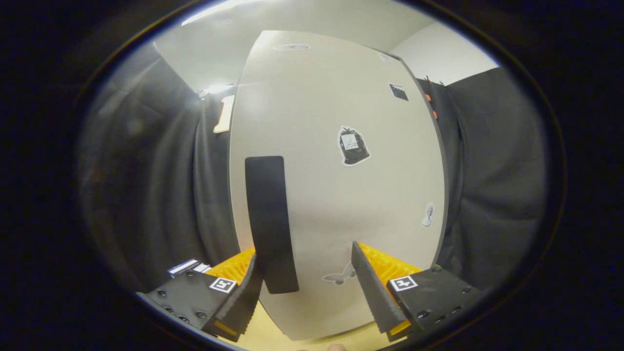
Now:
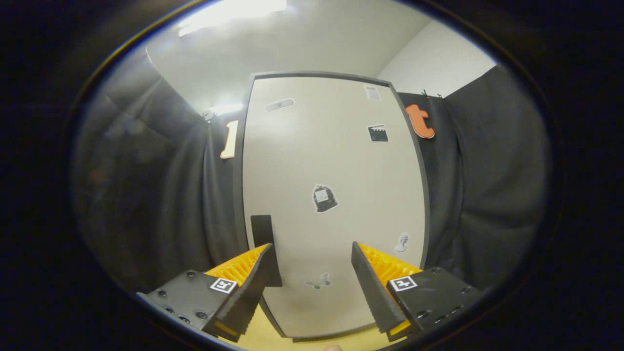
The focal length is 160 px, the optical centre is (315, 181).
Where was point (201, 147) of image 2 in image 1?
[193, 123]
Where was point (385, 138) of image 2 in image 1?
[405, 98]
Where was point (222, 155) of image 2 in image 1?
[215, 129]
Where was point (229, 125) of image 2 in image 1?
[224, 100]
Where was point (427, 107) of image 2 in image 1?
[430, 92]
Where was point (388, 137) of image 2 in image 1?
[408, 98]
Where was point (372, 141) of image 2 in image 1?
[394, 97]
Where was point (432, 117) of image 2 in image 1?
[434, 101]
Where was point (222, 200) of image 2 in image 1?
[213, 177]
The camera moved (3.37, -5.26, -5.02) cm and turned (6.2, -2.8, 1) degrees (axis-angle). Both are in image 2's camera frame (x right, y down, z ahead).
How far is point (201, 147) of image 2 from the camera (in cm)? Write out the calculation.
Match in image 1: (193, 123)
Lens distortion: too large to triangulate
Depth by eye ≈ 78.3 cm
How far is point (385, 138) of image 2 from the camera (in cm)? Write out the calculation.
Match in image 1: (405, 98)
Lens distortion: too large to triangulate
Depth by eye ≈ 27.0 cm
